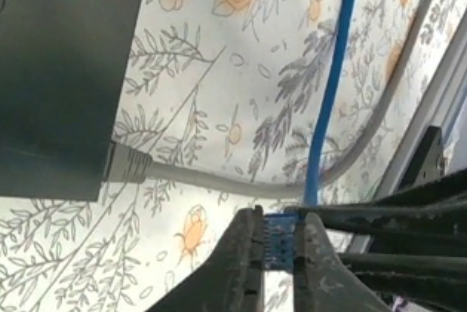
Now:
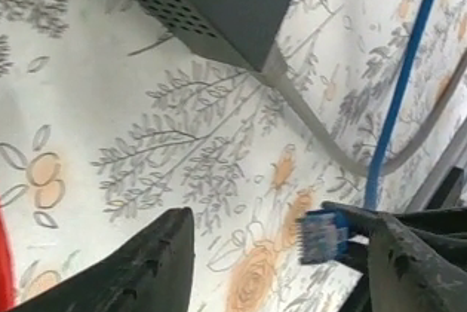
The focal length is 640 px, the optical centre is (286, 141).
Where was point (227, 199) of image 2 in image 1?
[125, 292]
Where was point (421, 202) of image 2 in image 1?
[394, 178]
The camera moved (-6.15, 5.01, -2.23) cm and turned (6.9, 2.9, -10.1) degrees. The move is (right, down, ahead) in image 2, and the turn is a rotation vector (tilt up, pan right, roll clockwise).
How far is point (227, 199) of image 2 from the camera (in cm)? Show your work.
Same point in image 1: (125, 292)
Lens distortion: small
Corrected for the turn = (125, 292) rotated by (-6.9, -2.9, 10.1) degrees = (52, 343)
Disparity in x = 52 - 227 = -175 px
Pixels from centre = 52 - 286 = -234 px
Depth = (focal length × move right - pixels from centre × move ahead) / disparity = (640 × (-6.15) - (-234) × (-2.23)) / (-175) = (-3936 - 521.82) / (-175) = -4457.82 / (-175) = 25.5 cm
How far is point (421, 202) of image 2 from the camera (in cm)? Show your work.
Same point in image 1: (394, 178)
Lens distortion: small
Corrected for the turn = (394, 178) rotated by (-6.9, -2.9, 10.1) degrees = (347, 271)
Disparity in x = 347 - 421 = -74 px
Pixels from centre = 347 - 286 = 61 px
Depth = (focal length × move right - pixels from centre × move ahead) / disparity = (640 × (-6.15) - 61 × (-2.23)) / (-74) = (-3936 - (-136.03)) / (-74) = -3799.97 / (-74) = 51.4 cm
